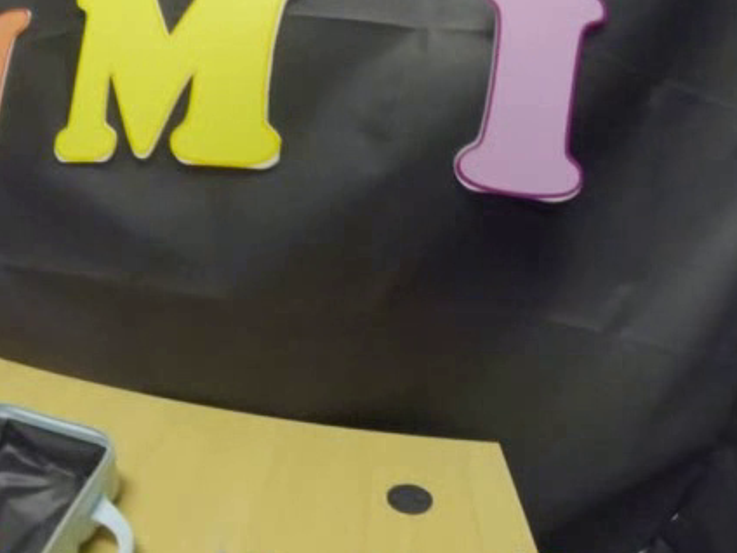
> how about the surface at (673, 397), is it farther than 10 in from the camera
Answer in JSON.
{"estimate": true}
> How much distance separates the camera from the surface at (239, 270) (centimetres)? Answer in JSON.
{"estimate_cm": 73.4}
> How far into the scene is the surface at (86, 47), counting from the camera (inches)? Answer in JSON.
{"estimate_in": 27.0}
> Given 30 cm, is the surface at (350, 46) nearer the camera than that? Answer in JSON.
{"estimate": false}
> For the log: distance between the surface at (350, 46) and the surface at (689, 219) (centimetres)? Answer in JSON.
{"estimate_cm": 52.5}
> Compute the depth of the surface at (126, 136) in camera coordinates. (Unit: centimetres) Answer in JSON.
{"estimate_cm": 71.5}
